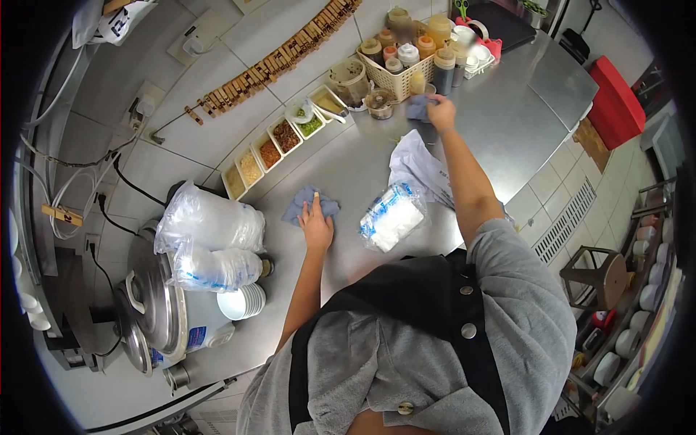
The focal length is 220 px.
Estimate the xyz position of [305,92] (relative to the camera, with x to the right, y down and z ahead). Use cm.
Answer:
(-13.8, -36.6, 57.0)

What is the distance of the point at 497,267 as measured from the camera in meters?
0.21

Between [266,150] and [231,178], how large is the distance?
152 mm

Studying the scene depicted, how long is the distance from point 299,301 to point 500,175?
597 mm

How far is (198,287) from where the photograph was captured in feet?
1.22

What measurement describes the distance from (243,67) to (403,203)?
1.691ft

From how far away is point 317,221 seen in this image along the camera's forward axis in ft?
1.81

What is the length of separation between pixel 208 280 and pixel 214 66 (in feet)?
1.52

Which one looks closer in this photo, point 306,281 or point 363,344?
point 363,344

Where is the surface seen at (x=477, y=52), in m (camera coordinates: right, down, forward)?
(0.389, -0.516, 0.466)

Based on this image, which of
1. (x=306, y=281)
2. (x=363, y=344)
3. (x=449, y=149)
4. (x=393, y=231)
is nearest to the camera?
(x=363, y=344)

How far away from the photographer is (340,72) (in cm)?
54.3

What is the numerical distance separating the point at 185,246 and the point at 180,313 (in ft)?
0.67

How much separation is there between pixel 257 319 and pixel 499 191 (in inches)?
32.18

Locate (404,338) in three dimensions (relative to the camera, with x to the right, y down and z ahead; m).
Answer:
(0.050, 0.114, 0.186)

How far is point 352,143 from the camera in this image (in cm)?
65.7

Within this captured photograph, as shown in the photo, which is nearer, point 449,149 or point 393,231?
point 449,149

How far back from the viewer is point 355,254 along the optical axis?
22.62 inches

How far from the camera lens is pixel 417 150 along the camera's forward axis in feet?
1.71

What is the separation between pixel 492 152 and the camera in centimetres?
51.6

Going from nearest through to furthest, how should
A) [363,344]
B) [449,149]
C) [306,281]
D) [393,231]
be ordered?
1. [363,344]
2. [449,149]
3. [306,281]
4. [393,231]

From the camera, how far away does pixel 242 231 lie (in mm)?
537
